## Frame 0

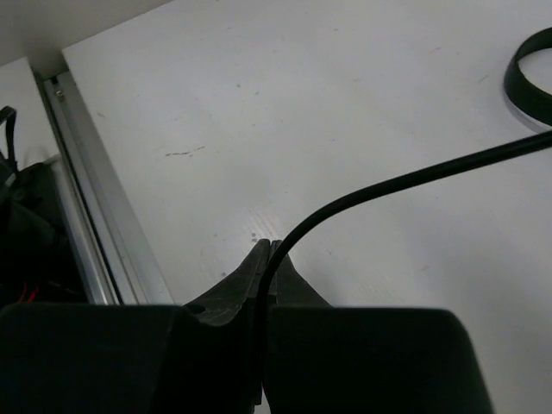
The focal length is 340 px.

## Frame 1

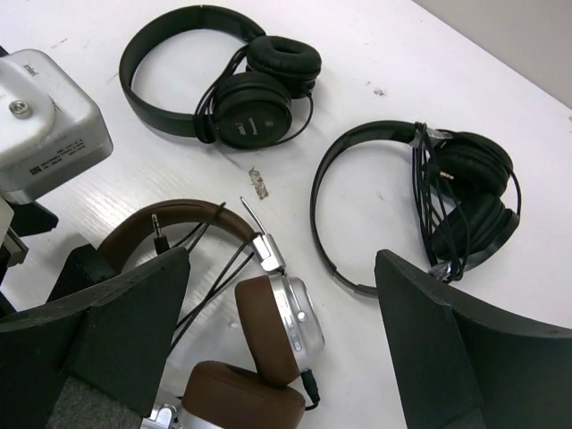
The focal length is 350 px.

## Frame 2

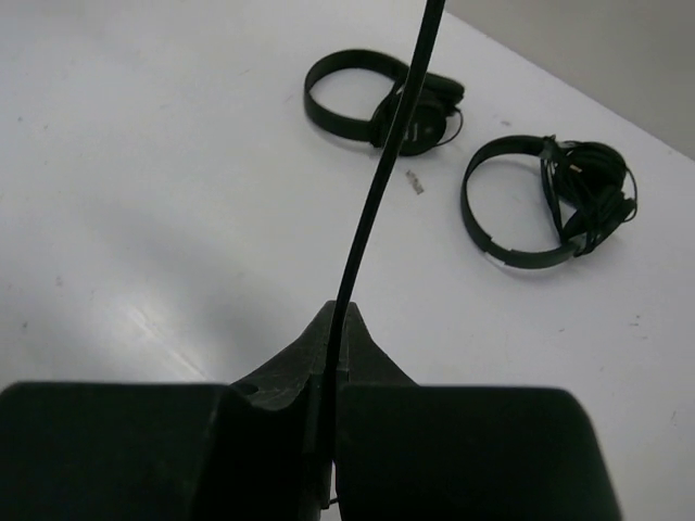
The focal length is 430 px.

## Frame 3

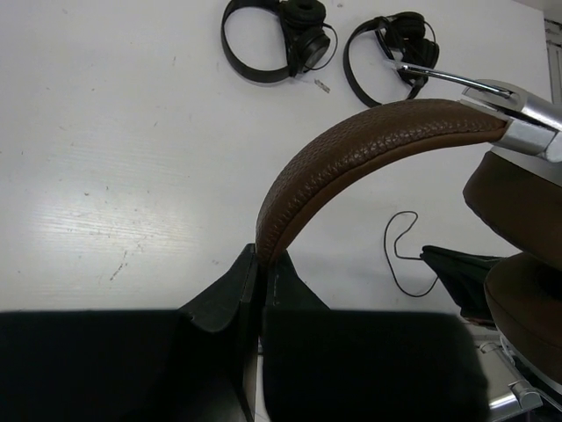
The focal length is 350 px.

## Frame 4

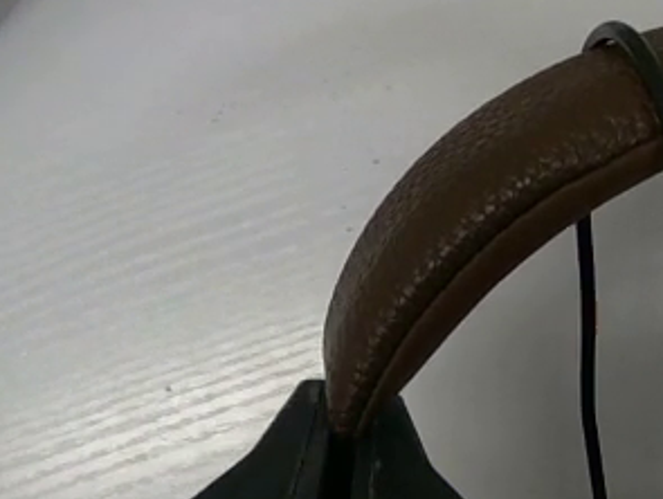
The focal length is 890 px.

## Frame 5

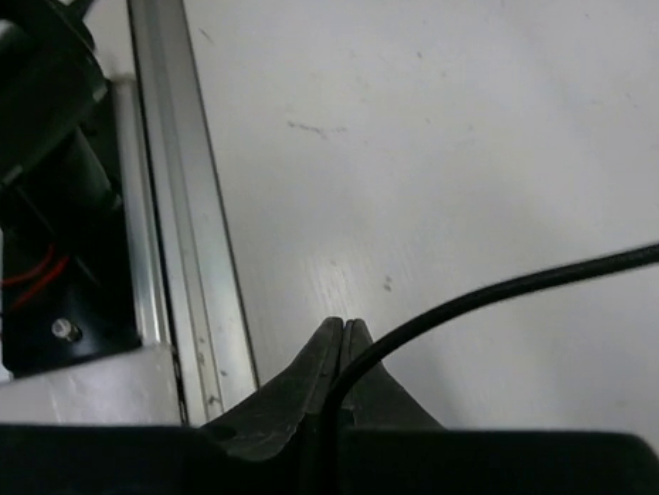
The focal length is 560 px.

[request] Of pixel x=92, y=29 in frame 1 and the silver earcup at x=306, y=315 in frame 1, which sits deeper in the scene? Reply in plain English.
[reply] Comparing pixel x=92, y=29 in frame 1 with the silver earcup at x=306, y=315 in frame 1, the object at greater depth is pixel x=92, y=29 in frame 1.
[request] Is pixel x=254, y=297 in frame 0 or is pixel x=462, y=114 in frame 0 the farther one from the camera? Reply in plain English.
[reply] Of pixel x=254, y=297 in frame 0 and pixel x=462, y=114 in frame 0, the more remote from the camera is pixel x=462, y=114 in frame 0.
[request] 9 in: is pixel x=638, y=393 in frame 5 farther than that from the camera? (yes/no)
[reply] Yes.
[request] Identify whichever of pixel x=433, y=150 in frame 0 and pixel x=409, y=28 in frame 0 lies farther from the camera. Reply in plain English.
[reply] Between pixel x=433, y=150 in frame 0 and pixel x=409, y=28 in frame 0, the one lying at greater depth is pixel x=409, y=28 in frame 0.
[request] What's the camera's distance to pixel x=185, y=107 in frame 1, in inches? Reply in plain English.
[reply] Pixel x=185, y=107 in frame 1 is at a depth of 13.0 in.
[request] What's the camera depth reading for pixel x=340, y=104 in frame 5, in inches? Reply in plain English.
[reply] The distance between the lens and pixel x=340, y=104 in frame 5 is 15.3 in.
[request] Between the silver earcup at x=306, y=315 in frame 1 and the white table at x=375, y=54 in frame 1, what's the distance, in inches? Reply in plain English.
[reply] A string stretched from the silver earcup at x=306, y=315 in frame 1 to the white table at x=375, y=54 in frame 1 would measure 11.9 in.
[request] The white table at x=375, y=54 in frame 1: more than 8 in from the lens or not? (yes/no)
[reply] Yes.
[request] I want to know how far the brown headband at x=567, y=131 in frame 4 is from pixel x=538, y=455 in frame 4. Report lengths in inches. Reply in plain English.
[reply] Taking depth into account, the brown headband at x=567, y=131 in frame 4 and pixel x=538, y=455 in frame 4 are 5.4 in apart.
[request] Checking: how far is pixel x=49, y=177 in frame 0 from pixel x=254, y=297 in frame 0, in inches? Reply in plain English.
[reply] The segment joining pixel x=49, y=177 in frame 0 and pixel x=254, y=297 in frame 0 has a length of 13.7 in.
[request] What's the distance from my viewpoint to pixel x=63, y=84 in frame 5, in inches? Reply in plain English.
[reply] In camera coordinates, pixel x=63, y=84 in frame 5 has a depth of 9.7 in.
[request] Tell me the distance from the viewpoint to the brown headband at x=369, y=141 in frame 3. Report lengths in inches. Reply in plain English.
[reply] In camera coordinates, the brown headband at x=369, y=141 in frame 3 has a depth of 3.8 in.
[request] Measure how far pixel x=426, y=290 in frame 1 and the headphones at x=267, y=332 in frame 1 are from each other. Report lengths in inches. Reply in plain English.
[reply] Measured in 3D, the distance from pixel x=426, y=290 in frame 1 to the headphones at x=267, y=332 in frame 1 is 5.4 in.
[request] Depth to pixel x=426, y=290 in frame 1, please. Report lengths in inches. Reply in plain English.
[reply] Looking through the camera, pixel x=426, y=290 in frame 1 is about 3.8 in away.
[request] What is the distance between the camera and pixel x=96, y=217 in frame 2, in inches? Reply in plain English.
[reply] The z-distance from the camera to pixel x=96, y=217 in frame 2 is 14.6 in.
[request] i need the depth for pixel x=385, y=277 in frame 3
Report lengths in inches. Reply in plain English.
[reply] Pixel x=385, y=277 in frame 3 is at a depth of 22.1 in.
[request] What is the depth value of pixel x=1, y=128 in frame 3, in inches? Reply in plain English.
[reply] Pixel x=1, y=128 in frame 3 is at a depth of 16.7 in.
